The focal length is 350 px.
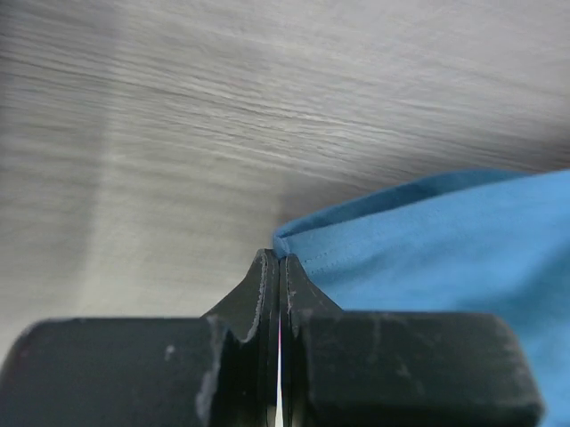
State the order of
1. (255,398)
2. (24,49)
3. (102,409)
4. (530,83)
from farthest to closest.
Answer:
(530,83) > (24,49) > (255,398) > (102,409)

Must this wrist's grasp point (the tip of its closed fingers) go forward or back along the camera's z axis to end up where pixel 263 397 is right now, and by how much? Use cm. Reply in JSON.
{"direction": "back", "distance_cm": 8.2}

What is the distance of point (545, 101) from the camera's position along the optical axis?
0.706 feet

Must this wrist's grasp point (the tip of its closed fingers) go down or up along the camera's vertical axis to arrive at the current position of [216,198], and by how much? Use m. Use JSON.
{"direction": "up", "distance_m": 0.027}

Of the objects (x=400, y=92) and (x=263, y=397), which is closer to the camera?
(x=263, y=397)

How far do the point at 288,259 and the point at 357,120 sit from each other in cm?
10.6

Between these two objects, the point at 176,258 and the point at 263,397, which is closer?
the point at 263,397

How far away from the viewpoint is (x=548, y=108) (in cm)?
21.6

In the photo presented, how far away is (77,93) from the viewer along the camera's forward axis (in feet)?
0.570

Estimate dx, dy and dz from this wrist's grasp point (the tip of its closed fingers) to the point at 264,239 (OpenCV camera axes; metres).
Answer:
(-0.009, -0.004, 0.049)

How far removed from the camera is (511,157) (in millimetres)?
216

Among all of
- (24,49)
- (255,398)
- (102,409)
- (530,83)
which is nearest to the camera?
(102,409)

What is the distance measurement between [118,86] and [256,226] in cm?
10.2

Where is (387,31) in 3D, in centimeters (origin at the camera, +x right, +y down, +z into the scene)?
(5.7, -10.3, 19.4)

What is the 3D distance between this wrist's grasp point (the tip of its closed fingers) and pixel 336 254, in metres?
0.044

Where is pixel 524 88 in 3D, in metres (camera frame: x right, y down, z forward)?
(0.146, -0.078, 0.212)

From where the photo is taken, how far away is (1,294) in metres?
0.180

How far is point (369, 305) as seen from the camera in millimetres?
204

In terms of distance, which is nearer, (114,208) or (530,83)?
(114,208)

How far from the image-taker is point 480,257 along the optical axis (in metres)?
0.209

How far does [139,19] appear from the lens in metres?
0.174

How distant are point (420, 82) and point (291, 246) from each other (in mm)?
123

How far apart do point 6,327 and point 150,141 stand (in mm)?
124

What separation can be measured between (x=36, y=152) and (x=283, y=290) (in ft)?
0.510

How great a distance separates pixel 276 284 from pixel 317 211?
10.0 centimetres

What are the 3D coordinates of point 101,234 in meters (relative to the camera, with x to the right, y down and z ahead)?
(-0.097, 0.010, 0.184)

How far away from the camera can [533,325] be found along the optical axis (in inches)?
9.01
